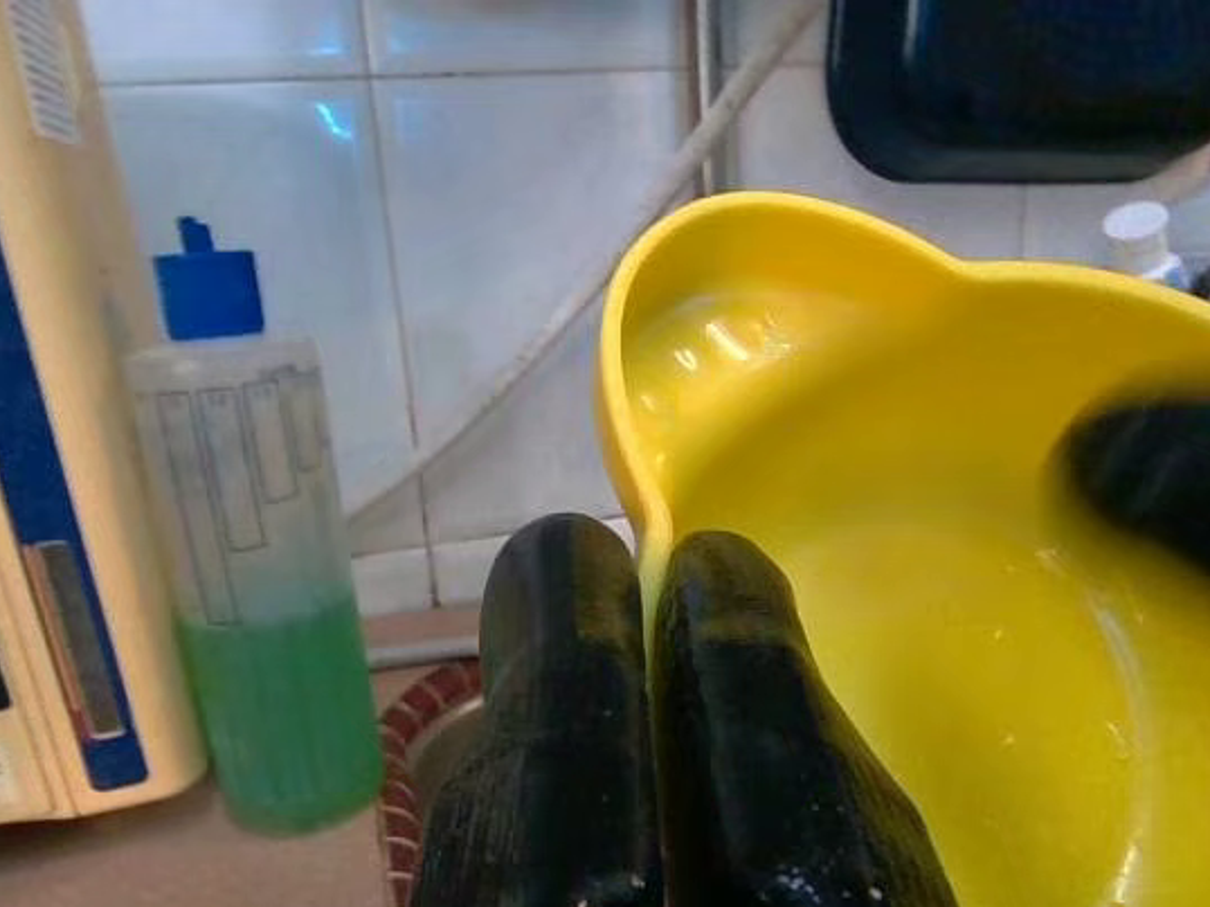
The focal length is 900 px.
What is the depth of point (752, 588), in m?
0.084
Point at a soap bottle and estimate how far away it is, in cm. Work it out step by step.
Pixel: (266, 586)
Opposite edges: (193, 219), (313, 826)
Size in pixels = √((313 − 193)² + (826 − 219)²) = 619 px
True size ≈ 20.6 cm
Depth = focal length × true size ÷ size in pixels = 900 × 20.6 ÷ 619 = 30.0 cm
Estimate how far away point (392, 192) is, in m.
0.442
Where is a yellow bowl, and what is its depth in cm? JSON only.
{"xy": [972, 633], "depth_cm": 15.5}
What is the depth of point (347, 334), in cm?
45.1
